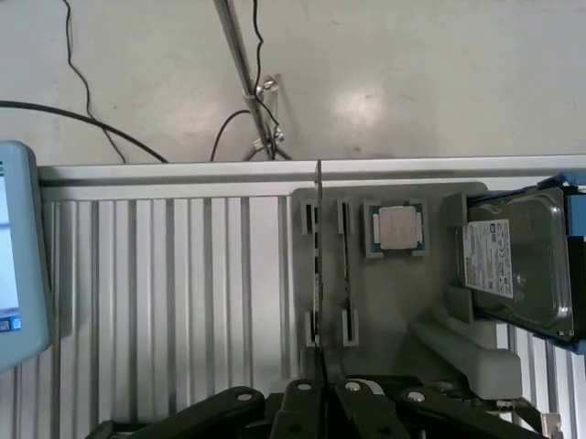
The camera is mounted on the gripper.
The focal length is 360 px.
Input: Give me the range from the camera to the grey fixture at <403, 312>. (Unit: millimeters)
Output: 374 mm
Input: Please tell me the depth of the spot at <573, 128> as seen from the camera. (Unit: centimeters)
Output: 129.3 cm
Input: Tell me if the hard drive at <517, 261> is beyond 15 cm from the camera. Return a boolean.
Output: true
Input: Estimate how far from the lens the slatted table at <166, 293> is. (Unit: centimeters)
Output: 38.0 cm
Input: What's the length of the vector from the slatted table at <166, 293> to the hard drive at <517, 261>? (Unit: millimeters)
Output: 326 mm
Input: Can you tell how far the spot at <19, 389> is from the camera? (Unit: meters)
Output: 0.373 m
